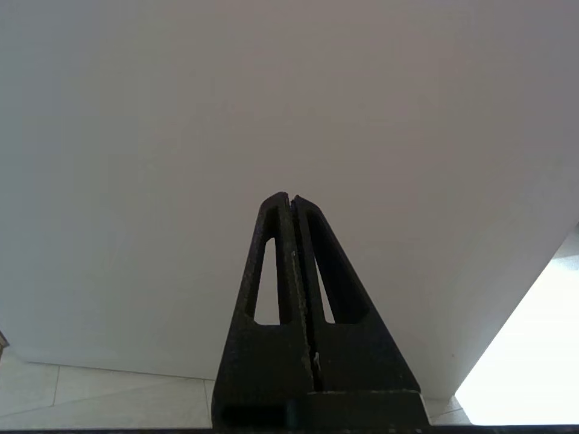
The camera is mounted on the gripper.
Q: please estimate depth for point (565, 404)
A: around 89.3 centimetres
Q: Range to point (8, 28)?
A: around 38.9 centimetres
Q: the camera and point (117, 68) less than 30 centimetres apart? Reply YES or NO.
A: NO
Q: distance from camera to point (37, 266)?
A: around 61.6 centimetres
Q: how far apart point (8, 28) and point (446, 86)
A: around 46.5 centimetres
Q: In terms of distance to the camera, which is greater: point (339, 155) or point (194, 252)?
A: point (194, 252)
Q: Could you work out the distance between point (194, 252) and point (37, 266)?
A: around 27.7 centimetres
